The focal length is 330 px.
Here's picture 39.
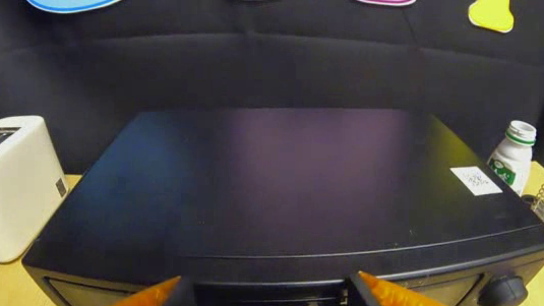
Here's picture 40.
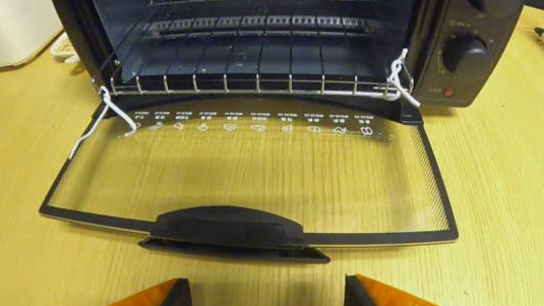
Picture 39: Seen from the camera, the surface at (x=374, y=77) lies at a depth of sixty-three centimetres.
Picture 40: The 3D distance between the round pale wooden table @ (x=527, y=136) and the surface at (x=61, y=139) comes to forty-six centimetres.
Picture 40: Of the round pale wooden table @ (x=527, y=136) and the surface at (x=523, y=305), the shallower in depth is the surface at (x=523, y=305).
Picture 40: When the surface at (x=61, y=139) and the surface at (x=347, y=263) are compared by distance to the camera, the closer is the surface at (x=347, y=263).
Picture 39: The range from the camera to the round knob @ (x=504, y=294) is fifteen centimetres.
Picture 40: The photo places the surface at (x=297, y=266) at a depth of twenty centimetres.
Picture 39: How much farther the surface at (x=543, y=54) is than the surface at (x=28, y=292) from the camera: thirty-seven centimetres.
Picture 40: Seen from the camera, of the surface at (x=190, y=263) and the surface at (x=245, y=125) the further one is the surface at (x=245, y=125).
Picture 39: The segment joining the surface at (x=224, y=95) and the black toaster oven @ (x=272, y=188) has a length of forty-four centimetres.
